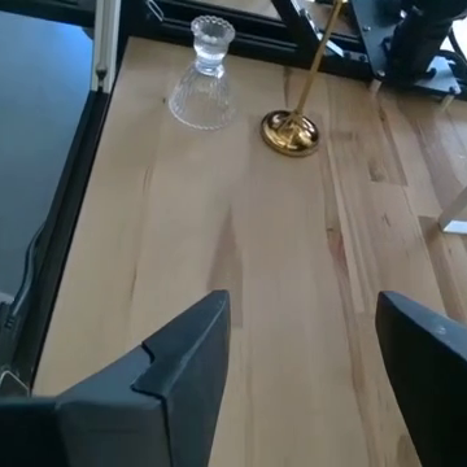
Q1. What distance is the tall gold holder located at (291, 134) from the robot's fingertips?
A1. Around 13.9 inches

